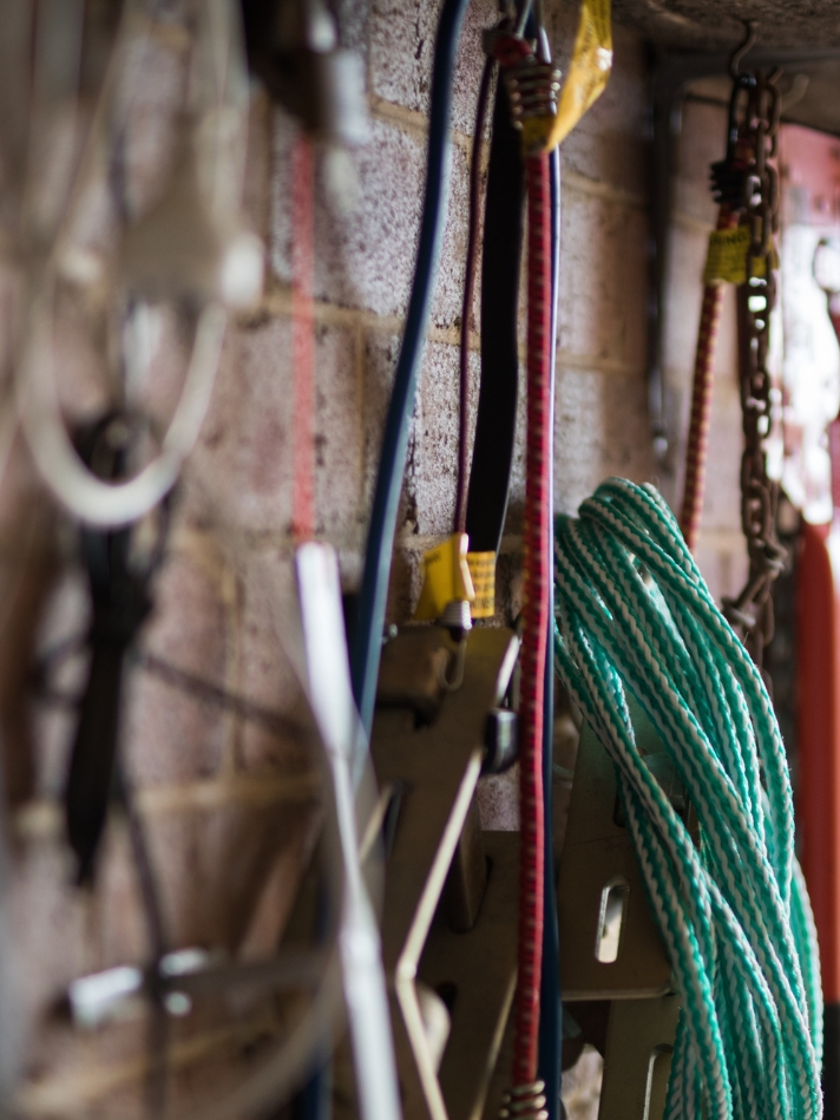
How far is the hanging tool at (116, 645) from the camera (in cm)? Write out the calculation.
Edges: (107, 414), (92, 876)
Physical size parallel to the image plane ≈ 18.4 cm
Size in pixels = √((107 − 92)² + (876 − 414)²) = 462 px
Focal length ≈ 1750 px
Distance from the camera = focal length × physical size / size in pixels = 1750 × 18.4 / 462 = 69.7 cm
